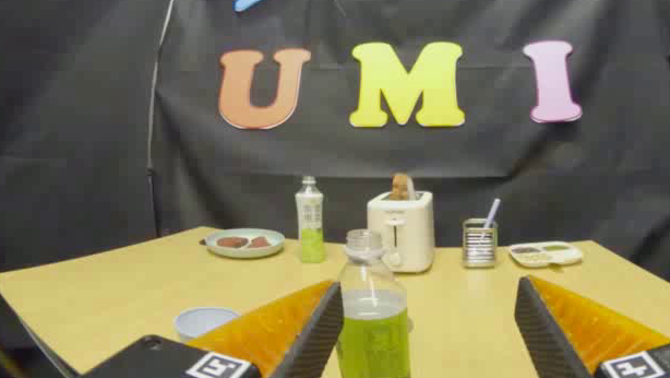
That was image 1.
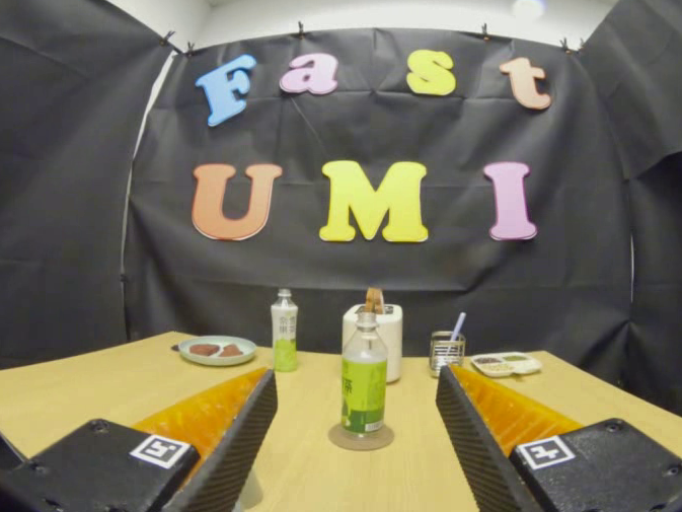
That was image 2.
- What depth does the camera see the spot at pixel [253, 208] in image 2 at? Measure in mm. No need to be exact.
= 1008
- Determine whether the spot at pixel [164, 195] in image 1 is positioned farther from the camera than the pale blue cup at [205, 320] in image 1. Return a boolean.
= True
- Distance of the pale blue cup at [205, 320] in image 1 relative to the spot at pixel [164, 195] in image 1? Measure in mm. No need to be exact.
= 1001
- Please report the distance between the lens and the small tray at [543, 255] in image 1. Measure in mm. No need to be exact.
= 633
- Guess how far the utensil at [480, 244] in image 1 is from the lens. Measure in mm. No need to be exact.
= 681
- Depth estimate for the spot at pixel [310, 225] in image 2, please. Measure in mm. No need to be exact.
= 977
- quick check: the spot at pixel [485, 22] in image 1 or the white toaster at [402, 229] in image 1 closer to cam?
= white toaster at [402, 229] in image 1
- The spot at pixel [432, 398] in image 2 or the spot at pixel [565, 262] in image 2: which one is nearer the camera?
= spot at pixel [432, 398] in image 2
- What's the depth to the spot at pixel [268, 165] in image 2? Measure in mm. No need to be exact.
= 1017
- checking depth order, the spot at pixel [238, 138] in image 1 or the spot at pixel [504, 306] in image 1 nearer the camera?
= spot at pixel [504, 306] in image 1
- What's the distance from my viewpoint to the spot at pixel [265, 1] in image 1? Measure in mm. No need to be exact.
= 1054
